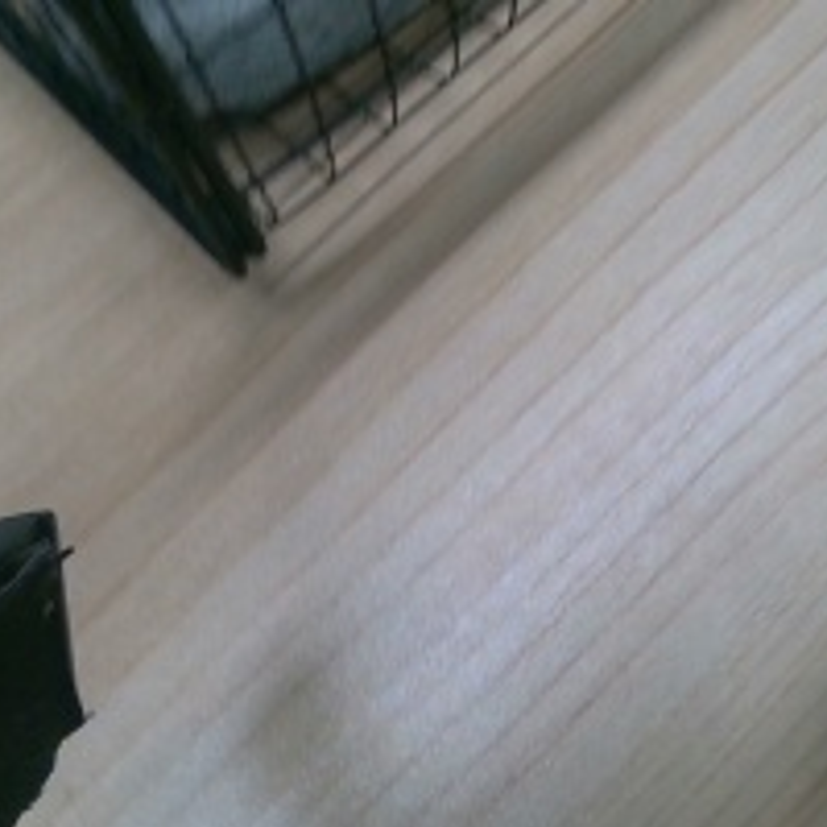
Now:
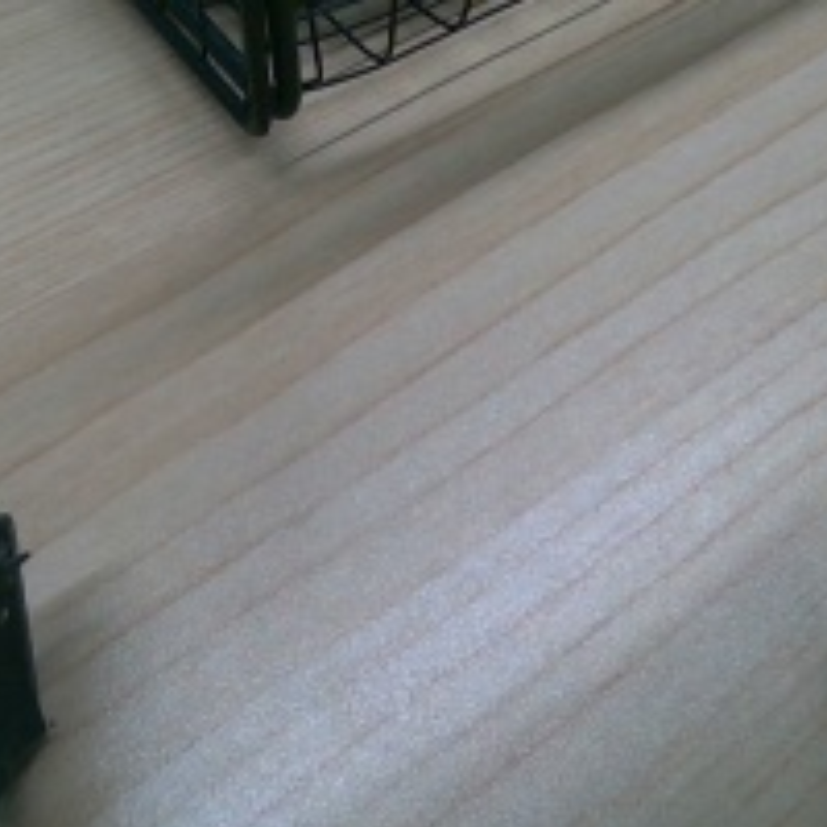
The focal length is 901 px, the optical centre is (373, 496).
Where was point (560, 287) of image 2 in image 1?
[514, 360]
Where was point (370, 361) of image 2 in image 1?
[364, 460]
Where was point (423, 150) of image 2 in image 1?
[384, 245]
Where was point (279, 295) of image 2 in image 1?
[283, 412]
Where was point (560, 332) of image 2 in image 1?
[518, 404]
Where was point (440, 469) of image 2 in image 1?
[431, 547]
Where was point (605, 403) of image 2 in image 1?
[561, 464]
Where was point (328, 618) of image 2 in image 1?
[360, 686]
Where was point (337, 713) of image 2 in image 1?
[376, 760]
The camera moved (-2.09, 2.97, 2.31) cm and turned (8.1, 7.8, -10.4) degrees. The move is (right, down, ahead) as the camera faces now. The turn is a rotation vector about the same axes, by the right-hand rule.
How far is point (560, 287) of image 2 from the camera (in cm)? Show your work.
Match in image 1: (514, 360)
Lens distortion: small
With the camera's turn undone = (514, 360) rotated by (-8.1, -7.8, 10.4) degrees = (400, 505)
Disparity in y = 505 - 287 = 218 px
Pixels from centre = 505 - 496 = 9 px
Depth = (focal length * move down - pixels from centre * move ahead) / disparity = (901 * 2.97 - 9 * 2.31) / 218 = (2675.97 - 20.79) / 218 = 2655.18 / 218 = 12.2 cm
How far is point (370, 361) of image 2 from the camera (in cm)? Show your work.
Match in image 1: (364, 460)
Lens distortion: small
With the camera's turn undone = (364, 460) rotated by (-8.1, -7.8, 10.4) degrees = (236, 575)
Disparity in y = 575 - 361 = 214 px
Pixels from centre = 575 - 496 = 79 px
Depth = (focal length * move down - pixels from centre * move ahead) / disparity = (901 * 2.97 - 79 * 2.31) / 214 = (2675.97 - 182.49) / 214 = 2493.48 / 214 = 11.7 cm
